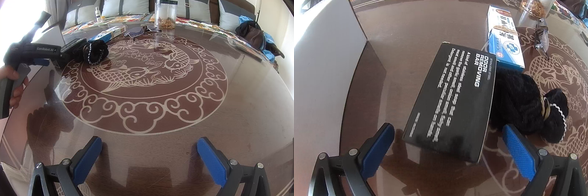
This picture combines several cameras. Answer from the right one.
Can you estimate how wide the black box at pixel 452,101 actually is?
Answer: The width across the black box at pixel 452,101 works out to 5.7cm.
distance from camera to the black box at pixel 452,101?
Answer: The distance from the camera to the black box at pixel 452,101 is 9.9cm.
